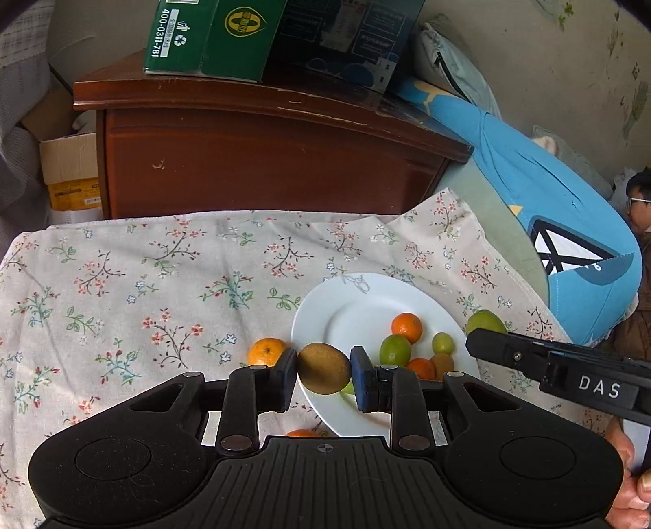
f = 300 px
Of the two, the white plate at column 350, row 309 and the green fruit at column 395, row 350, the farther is the white plate.
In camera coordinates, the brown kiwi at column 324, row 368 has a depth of 0.14 metres.
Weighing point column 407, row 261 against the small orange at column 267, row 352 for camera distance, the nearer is the small orange at column 267, row 352.
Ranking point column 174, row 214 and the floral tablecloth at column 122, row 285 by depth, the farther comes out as point column 174, row 214.
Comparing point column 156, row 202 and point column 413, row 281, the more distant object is point column 413, row 281.
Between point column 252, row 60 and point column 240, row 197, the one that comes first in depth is point column 252, row 60.
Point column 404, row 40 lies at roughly 0.39 metres from the camera.
